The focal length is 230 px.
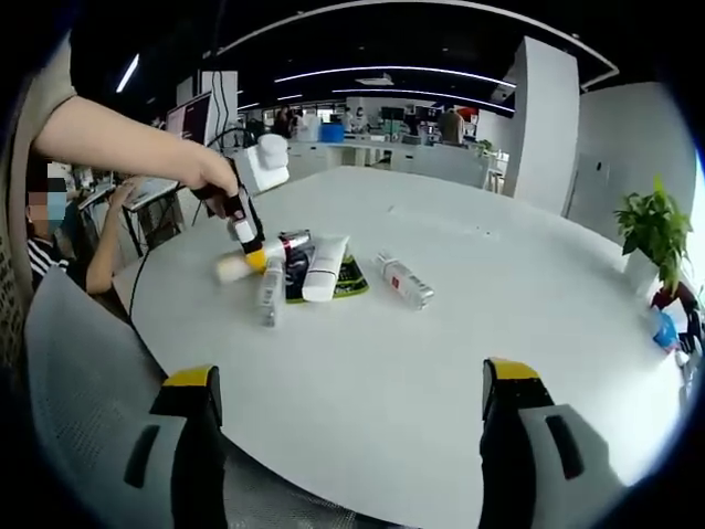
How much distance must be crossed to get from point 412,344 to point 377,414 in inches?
3.79

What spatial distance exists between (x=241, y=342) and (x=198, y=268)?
0.21m

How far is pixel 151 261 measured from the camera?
1.232ft

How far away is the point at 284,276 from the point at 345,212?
300 mm

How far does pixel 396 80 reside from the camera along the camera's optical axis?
165.56 inches

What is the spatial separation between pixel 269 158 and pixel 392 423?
1.053ft

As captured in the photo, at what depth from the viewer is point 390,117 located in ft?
14.69

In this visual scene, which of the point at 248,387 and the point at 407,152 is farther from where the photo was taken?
the point at 407,152

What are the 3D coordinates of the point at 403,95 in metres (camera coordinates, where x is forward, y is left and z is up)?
(4.438, -1.251, 4.082)

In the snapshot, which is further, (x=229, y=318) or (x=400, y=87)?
(x=400, y=87)

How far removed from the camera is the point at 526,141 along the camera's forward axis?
167.3 centimetres

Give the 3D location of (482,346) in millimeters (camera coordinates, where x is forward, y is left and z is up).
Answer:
(240, -159, -100)

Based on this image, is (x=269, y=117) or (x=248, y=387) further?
(x=269, y=117)

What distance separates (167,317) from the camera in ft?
0.84

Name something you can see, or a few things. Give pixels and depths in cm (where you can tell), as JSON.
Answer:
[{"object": "bottle", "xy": [229, 268], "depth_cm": 31.4}, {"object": "potted plant", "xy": [654, 226]}, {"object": "tubes", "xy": [323, 270], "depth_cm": 31.1}, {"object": "round white table", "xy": [464, 330], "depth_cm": 26.4}]

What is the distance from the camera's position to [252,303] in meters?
0.30

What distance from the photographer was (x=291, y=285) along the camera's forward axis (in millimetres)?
331

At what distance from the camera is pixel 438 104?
4341mm
